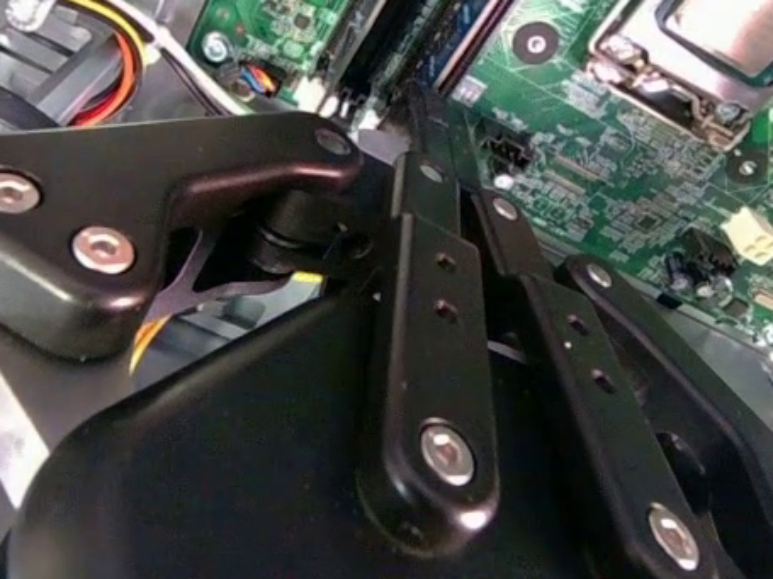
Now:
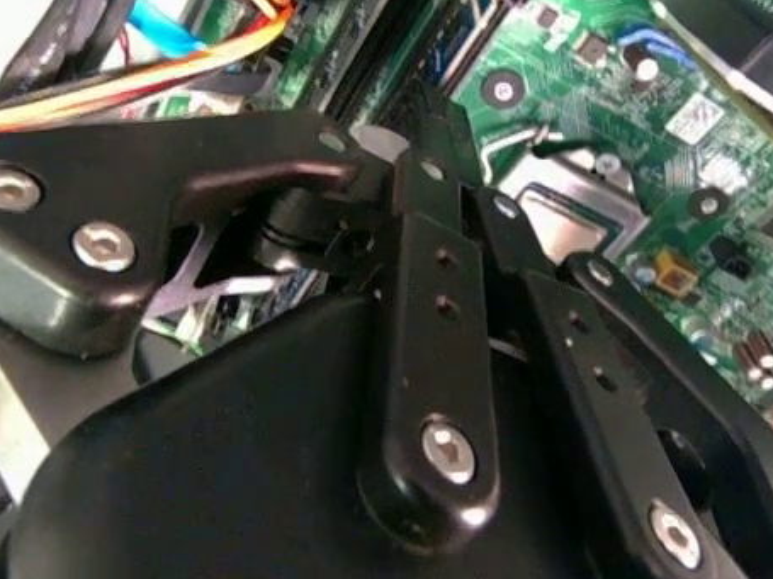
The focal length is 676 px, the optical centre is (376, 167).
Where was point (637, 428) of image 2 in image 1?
on the gripper
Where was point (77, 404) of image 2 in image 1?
on the gripper
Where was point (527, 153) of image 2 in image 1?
out of view
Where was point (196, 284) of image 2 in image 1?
on the gripper
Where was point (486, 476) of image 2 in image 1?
on the gripper
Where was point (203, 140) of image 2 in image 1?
on the gripper
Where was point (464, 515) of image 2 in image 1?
on the gripper
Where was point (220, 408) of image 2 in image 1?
on the gripper
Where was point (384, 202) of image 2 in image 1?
on the gripper
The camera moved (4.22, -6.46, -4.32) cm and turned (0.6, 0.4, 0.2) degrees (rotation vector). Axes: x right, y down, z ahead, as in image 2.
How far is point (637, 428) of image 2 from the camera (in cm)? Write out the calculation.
In image 1: it moves with the camera, so can't triangulate
Depth by eye ≈ 8.1 cm
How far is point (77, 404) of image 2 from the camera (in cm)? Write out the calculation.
In image 1: it moves with the camera, so can't triangulate
Depth by eye ≈ 6.9 cm
